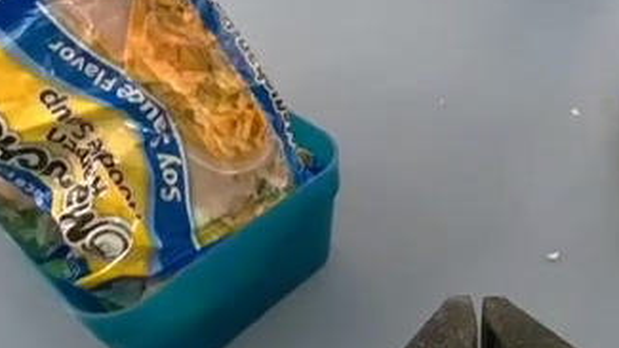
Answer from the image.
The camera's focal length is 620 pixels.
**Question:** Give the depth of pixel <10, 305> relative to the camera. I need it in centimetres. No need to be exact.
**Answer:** 32

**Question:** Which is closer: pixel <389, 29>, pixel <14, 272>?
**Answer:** pixel <14, 272>

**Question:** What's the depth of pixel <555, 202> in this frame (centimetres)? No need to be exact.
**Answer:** 32

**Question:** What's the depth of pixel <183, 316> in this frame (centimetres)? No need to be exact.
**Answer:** 25

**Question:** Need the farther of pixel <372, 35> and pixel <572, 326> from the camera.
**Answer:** pixel <372, 35>

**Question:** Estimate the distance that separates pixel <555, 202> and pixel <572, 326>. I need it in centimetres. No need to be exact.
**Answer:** 8

